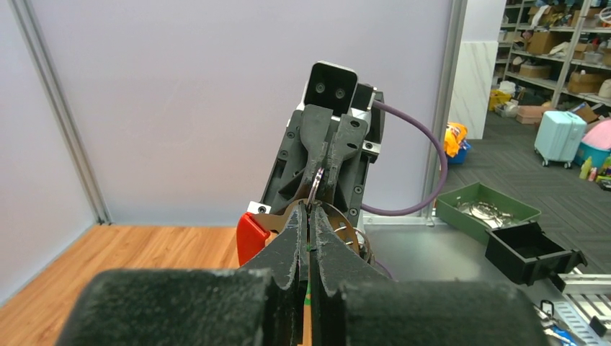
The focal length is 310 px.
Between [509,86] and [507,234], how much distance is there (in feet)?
17.34

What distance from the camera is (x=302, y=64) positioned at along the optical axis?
77.1cm

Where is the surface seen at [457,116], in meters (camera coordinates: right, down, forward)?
(1.842, -0.748, 3.891)

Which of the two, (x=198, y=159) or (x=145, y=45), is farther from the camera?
(x=198, y=159)

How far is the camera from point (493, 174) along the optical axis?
9.973 feet

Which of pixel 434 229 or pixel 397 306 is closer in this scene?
pixel 397 306

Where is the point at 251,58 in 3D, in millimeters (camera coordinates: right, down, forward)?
(-147, -293, 770)

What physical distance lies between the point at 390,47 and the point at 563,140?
3.31m

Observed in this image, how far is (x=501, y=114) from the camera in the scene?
4.73m

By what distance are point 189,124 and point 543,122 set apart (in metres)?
3.75

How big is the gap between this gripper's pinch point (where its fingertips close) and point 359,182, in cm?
10.6

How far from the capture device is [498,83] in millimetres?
5445

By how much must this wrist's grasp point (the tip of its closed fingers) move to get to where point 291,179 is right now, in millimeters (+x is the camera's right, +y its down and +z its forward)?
(-13, -15, 74)

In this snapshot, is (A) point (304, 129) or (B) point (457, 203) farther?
(B) point (457, 203)

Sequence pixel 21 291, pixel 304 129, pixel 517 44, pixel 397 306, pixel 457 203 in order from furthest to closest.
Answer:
pixel 517 44, pixel 457 203, pixel 21 291, pixel 304 129, pixel 397 306

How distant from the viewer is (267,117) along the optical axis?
83.5 centimetres

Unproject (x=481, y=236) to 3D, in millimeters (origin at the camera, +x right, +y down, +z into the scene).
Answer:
(447, 159, 812)

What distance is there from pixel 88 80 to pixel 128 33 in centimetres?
18.0

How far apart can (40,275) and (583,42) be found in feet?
18.72

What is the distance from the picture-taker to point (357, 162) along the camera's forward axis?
0.757ft

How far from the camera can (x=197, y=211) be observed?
3.222 feet

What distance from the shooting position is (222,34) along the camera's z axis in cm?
75.0

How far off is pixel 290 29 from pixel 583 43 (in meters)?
5.08

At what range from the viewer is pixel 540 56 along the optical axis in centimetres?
460.9

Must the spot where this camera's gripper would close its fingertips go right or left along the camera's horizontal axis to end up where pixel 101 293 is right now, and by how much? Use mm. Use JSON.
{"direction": "left", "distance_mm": 21}

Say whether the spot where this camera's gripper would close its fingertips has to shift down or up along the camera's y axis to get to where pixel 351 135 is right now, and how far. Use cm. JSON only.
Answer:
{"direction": "up", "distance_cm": 4.7}

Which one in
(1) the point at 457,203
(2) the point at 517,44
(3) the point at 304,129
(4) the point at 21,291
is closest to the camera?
(3) the point at 304,129
